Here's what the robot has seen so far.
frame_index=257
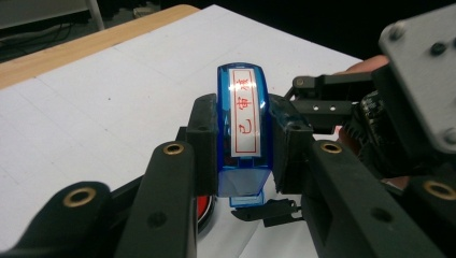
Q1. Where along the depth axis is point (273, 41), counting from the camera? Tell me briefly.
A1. The z-distance from the camera to point (273, 41) is 45.4 centimetres.

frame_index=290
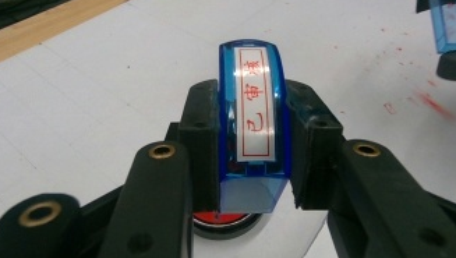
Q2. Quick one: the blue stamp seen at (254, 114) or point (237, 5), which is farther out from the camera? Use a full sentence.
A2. Of point (237, 5) and the blue stamp seen at (254, 114), the more remote from the camera is point (237, 5).

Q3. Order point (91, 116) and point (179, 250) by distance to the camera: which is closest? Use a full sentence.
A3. Weighing point (91, 116) against point (179, 250) for camera distance, the nearer is point (179, 250).

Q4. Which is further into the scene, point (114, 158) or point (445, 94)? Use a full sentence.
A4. Ranking point (114, 158) and point (445, 94) by depth, the farther comes out as point (445, 94).

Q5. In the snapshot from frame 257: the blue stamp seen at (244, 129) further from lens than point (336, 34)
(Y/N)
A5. N.

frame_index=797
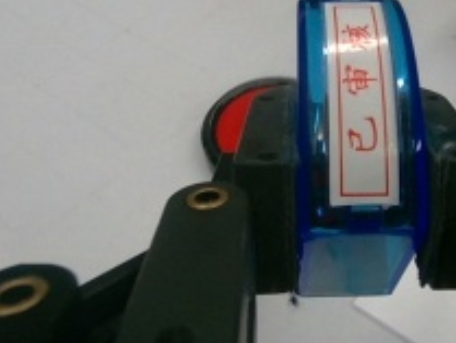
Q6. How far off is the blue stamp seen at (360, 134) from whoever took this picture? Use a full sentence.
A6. The camera is separated from the blue stamp seen at (360, 134) by 8.3 centimetres.

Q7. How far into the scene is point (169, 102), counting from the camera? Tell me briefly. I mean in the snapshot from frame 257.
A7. In camera coordinates, point (169, 102) has a depth of 30.6 centimetres.

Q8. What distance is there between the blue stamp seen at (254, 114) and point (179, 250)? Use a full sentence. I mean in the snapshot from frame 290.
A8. As the crow flies, the blue stamp seen at (254, 114) to point (179, 250) is 5.4 centimetres.

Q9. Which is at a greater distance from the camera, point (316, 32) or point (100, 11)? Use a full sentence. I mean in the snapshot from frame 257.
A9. Out of point (316, 32) and point (100, 11), the one further from the camera is point (100, 11).

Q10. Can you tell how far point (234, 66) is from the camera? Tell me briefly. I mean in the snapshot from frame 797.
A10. In camera coordinates, point (234, 66) has a depth of 26.8 centimetres.

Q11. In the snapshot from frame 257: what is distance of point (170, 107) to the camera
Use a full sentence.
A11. Relative to the camera, point (170, 107) sits at a depth of 30.1 centimetres.

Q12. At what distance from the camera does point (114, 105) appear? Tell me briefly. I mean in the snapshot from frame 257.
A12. Measured from the camera, point (114, 105) is 29.2 centimetres away.

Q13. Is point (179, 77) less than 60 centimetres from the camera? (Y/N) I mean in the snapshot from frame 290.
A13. Y.

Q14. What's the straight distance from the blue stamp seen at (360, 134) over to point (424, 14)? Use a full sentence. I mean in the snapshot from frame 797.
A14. The actual distance between the blue stamp seen at (360, 134) and point (424, 14) is close to 24.4 centimetres.

